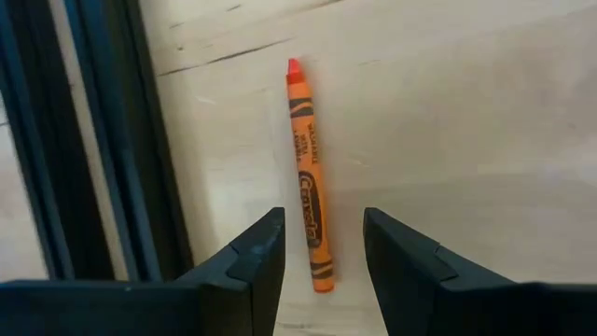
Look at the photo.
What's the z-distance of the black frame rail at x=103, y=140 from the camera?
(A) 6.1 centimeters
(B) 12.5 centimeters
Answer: (B) 12.5 centimeters
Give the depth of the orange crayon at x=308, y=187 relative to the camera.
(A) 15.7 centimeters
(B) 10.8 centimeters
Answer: (B) 10.8 centimeters
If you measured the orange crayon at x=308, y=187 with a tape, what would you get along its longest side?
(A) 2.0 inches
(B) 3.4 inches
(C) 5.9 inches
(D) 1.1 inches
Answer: (B) 3.4 inches
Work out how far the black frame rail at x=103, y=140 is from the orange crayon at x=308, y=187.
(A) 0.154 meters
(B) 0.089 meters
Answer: (B) 0.089 meters
